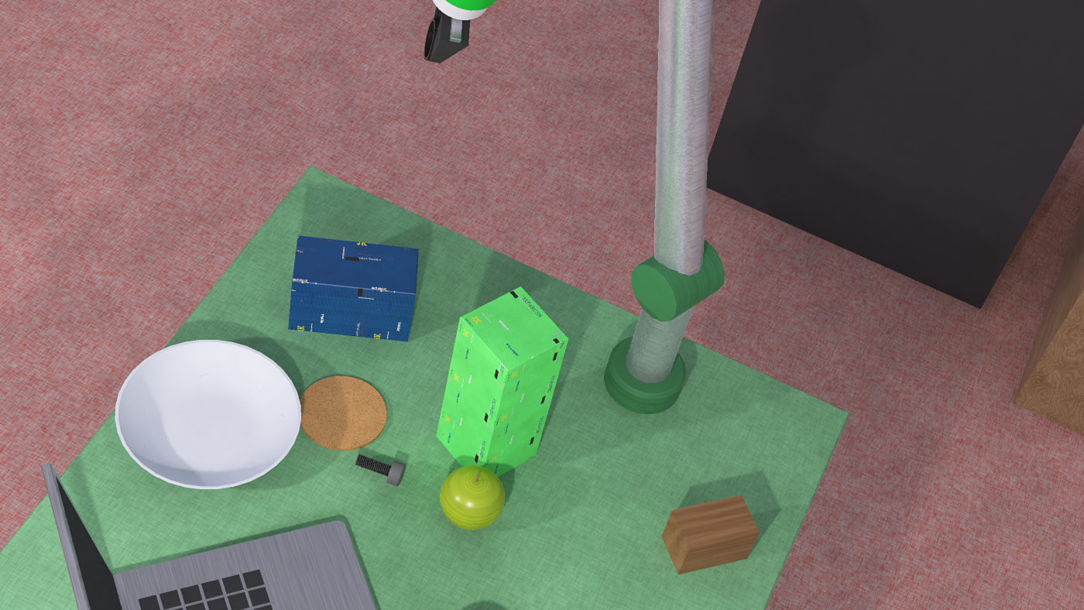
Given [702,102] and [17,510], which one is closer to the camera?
[702,102]

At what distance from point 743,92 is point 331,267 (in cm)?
115.2

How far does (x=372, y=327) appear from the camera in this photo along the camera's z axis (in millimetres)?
1822

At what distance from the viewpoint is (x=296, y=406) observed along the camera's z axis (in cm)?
172.9

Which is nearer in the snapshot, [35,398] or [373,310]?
[373,310]

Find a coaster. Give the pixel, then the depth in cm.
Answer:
(342, 413), 176.6 cm

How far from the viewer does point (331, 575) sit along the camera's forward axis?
5.386 ft

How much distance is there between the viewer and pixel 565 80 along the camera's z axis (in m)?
3.05

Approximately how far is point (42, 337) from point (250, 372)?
0.89 metres

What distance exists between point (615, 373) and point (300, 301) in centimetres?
32.6

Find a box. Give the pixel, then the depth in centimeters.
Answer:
[353,289], 177.4 centimeters

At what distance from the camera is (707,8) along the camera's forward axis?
4.974 feet

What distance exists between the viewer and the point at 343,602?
5.335 feet

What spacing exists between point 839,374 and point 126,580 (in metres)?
1.41

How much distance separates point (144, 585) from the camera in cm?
160.5

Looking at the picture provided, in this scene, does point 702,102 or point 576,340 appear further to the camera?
point 576,340

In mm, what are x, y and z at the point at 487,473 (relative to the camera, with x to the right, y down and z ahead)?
(-52, 159, 1690)

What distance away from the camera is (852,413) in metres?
2.69

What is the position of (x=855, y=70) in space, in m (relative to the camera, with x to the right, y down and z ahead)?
(0.465, -0.347, 2.648)
